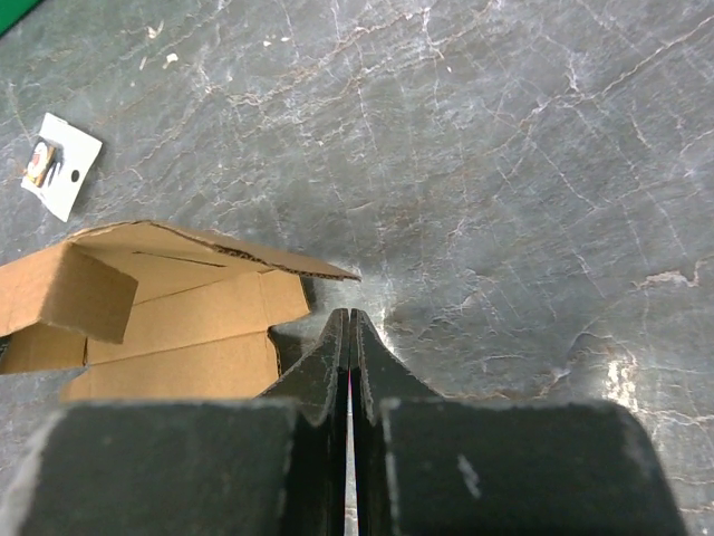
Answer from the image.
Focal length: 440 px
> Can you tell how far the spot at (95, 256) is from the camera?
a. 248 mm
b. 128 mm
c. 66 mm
b
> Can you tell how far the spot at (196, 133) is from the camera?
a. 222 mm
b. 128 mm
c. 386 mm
a
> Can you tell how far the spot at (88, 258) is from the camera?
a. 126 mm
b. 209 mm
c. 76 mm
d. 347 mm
a
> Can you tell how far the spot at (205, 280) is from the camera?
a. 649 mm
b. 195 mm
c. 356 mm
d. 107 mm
b
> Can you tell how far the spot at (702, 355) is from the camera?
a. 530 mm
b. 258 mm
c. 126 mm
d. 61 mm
c
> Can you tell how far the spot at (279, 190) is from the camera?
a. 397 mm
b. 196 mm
b
